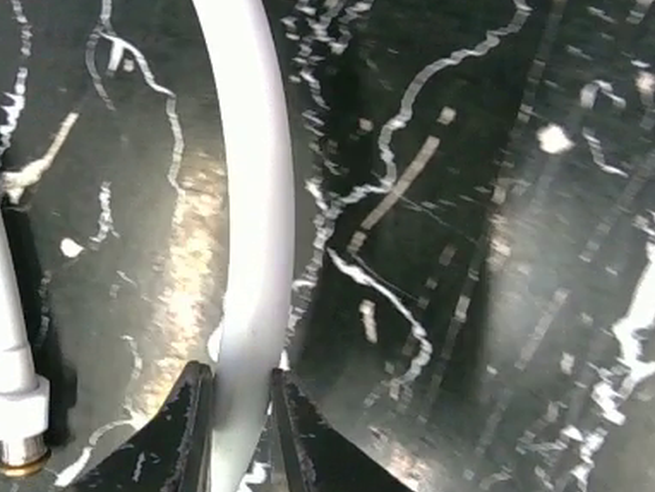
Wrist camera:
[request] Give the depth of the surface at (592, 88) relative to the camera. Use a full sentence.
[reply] The surface at (592, 88) lies at roughly 17 centimeters from the camera.
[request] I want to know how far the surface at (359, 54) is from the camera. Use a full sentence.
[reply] The estimated depth of the surface at (359, 54) from the camera is 18 centimeters.
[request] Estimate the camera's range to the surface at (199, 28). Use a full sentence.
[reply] The camera sees the surface at (199, 28) at a depth of 18 centimeters.
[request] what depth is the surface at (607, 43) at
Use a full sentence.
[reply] Along the camera's viewing axis, the surface at (607, 43) is 17 centimeters out.
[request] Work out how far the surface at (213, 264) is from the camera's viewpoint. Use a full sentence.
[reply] The distance from the camera to the surface at (213, 264) is 19 centimeters.
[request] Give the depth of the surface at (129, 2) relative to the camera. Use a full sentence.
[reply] The scene depth at the surface at (129, 2) is 18 centimeters.
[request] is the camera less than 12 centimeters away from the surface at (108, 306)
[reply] no
